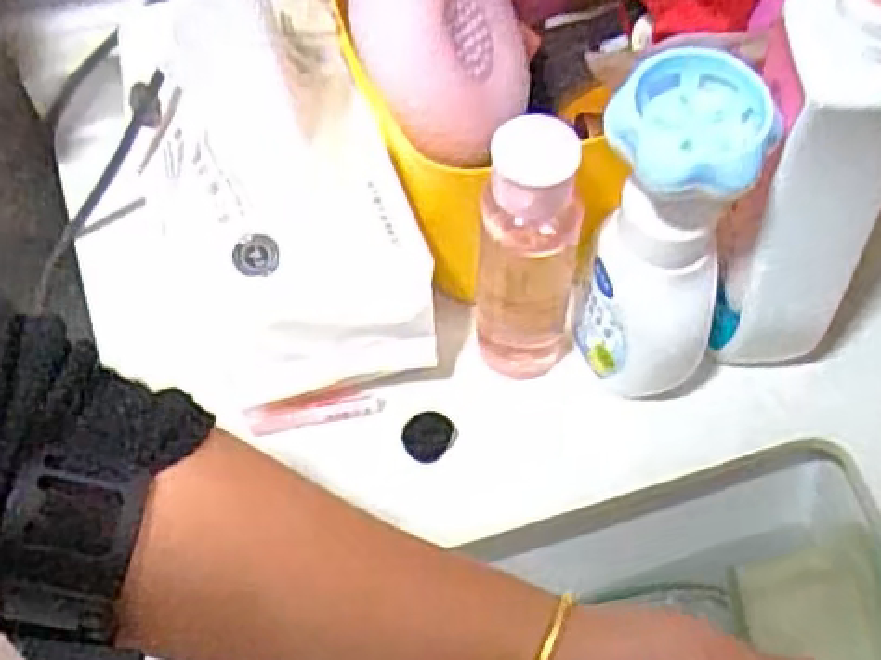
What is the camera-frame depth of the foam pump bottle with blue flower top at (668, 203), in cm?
51.4
